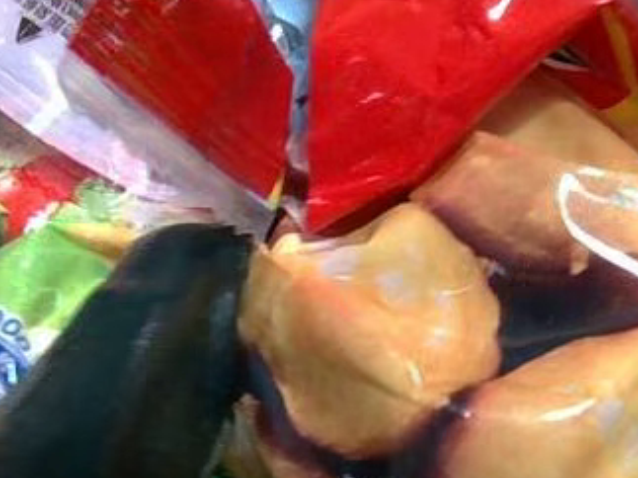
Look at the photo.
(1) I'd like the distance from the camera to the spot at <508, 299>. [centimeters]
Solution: Looks like 7.6 cm.
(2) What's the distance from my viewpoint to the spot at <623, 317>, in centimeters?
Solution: Around 7.2 cm.
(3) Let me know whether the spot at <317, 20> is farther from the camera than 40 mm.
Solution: Yes
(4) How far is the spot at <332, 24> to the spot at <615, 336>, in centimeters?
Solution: They're about 4.4 cm apart.
